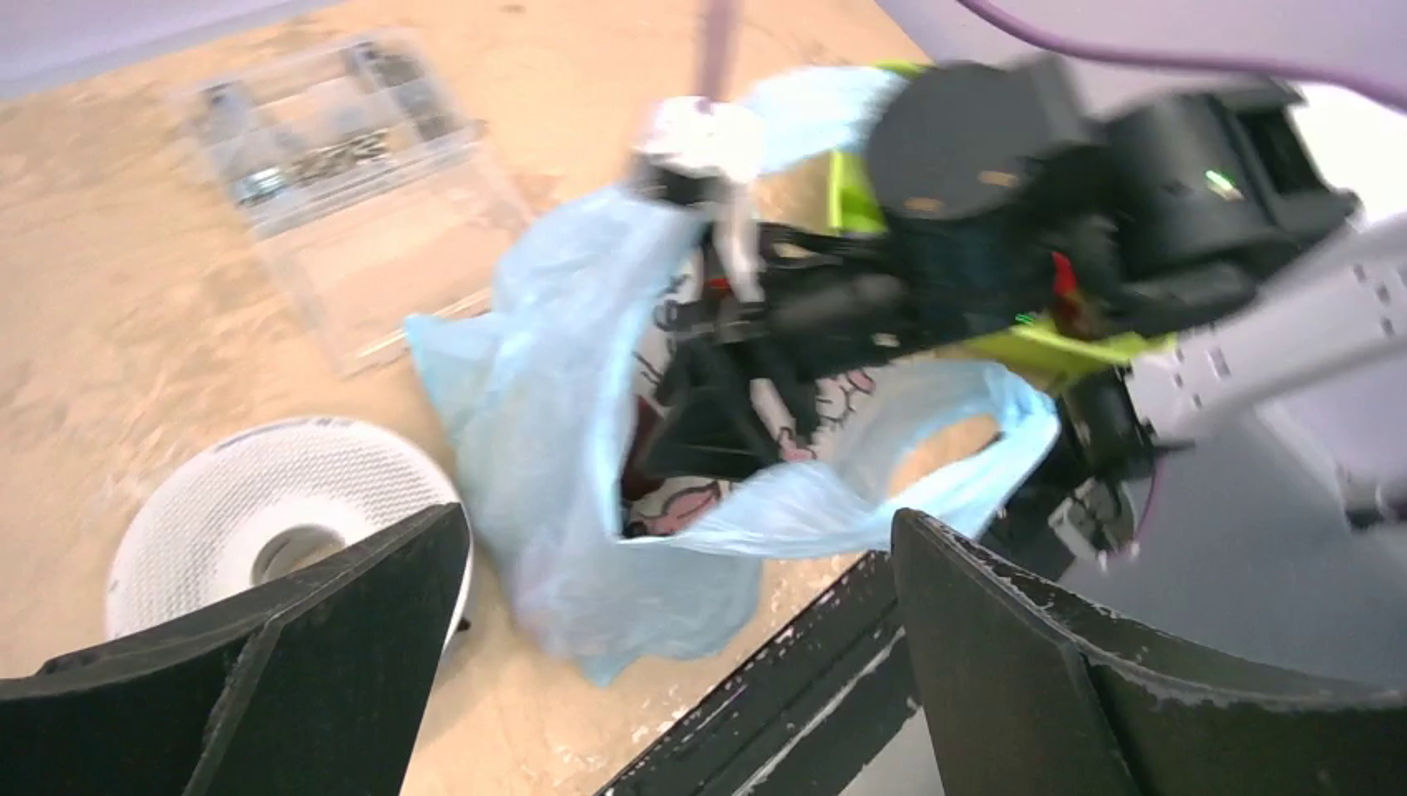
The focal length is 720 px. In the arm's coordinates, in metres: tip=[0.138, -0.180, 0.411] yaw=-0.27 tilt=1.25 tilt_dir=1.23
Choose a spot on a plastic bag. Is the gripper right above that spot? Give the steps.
Plastic bag: at (535, 368)
Where the gripper would land: (600, 628)
Gap right in the image ≈ -0.044 m
Gap up in the image ≈ 0.127 m
Image right, in the arm's axes = (cos(yaw), sin(yaw)) = (cos(-0.27), sin(-0.27)) = (0.964, -0.267)
Image up, in the arm's axes = (-sin(yaw), cos(yaw)) = (0.267, 0.964)
Move = gap right · image right + gap up · image up = -0.044 · (0.964, -0.267) + 0.127 · (0.267, 0.964) = (-0.009, 0.134) m
New position = tip + move = (0.138, -0.180) + (-0.009, 0.134) = (0.129, -0.046) m
Distance to move = √((-0.009)² + 0.134²) = 0.134 m
Lined up (within 0.02 m)? 0.134 ≥ 0.02, so no
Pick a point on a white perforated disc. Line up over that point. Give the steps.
White perforated disc: at (314, 480)
Where the gripper would land: (600, 628)
Gap right in the image ≈ -0.181 m
Gap up in the image ≈ 0.095 m
Image right, in the arm's axes = (cos(yaw), sin(yaw)) = (cos(-0.27), sin(-0.27)) = (0.964, -0.267)
Image up, in the arm's axes = (-sin(yaw), cos(yaw)) = (0.267, 0.964)
Move = gap right · image right + gap up · image up = -0.181 · (0.964, -0.267) + 0.095 · (0.267, 0.964) = (-0.149, 0.140) m
New position = tip + move = (0.138, -0.180) + (-0.149, 0.140) = (-0.011, -0.040) m
Distance to move = √((-0.149)² + 0.140²) = 0.204 m
Lined up before the move (within 0.02 m)? 0.204 ≥ 0.02, so no
